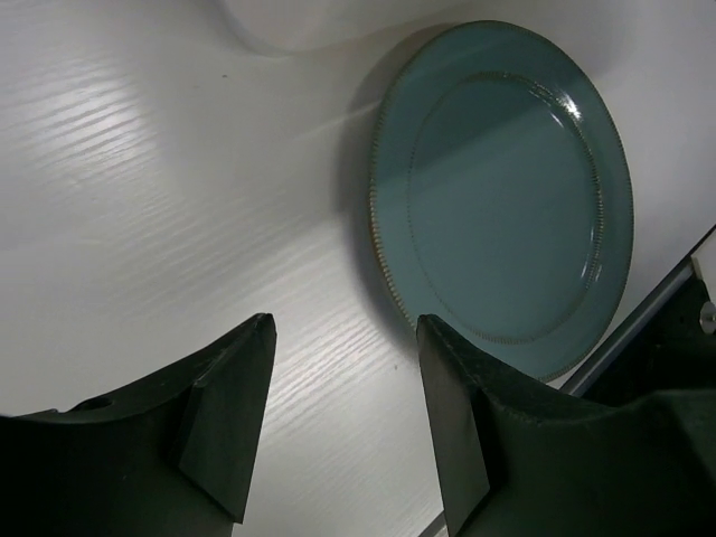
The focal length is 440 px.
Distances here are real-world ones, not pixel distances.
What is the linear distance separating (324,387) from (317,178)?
0.347 ft

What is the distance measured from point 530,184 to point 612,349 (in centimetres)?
15.0

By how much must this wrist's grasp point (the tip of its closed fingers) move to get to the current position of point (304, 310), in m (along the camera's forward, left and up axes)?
(0.068, 0.022, -0.001)

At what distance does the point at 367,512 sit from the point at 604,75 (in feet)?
1.139

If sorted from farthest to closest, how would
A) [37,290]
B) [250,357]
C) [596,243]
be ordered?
[596,243], [37,290], [250,357]

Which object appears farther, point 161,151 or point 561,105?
point 561,105

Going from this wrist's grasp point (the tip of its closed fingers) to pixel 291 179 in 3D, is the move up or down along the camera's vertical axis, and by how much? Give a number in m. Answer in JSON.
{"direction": "up", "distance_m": 0.063}

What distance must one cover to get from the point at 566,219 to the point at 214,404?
10.85 inches

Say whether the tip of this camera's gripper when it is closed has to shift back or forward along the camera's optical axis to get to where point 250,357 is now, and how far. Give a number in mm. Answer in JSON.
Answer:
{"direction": "back", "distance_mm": 31}

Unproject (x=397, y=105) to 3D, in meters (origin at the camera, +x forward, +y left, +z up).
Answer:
(0.227, -0.019, 0.088)

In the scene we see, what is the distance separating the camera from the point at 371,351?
0.235m

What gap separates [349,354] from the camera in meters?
0.229

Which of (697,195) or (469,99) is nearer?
(469,99)

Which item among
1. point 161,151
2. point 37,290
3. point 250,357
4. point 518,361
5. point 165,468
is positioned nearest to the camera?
point 165,468

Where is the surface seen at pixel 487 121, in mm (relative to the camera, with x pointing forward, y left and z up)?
(265, -77, 93)

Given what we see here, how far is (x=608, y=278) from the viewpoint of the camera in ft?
0.992

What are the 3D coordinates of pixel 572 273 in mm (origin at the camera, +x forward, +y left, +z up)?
(296, -144, 1)

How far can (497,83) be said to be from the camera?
10.38 inches

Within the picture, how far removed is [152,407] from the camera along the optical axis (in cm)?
7.0

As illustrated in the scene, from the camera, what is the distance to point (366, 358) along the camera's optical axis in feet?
0.766

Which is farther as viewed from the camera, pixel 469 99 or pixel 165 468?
pixel 469 99

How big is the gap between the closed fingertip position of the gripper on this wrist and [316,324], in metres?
0.073

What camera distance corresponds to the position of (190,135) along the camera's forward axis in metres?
0.193

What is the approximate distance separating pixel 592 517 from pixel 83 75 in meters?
0.215

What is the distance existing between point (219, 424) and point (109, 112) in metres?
0.149

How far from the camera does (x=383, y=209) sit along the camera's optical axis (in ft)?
0.736

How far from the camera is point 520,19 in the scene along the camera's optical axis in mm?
288
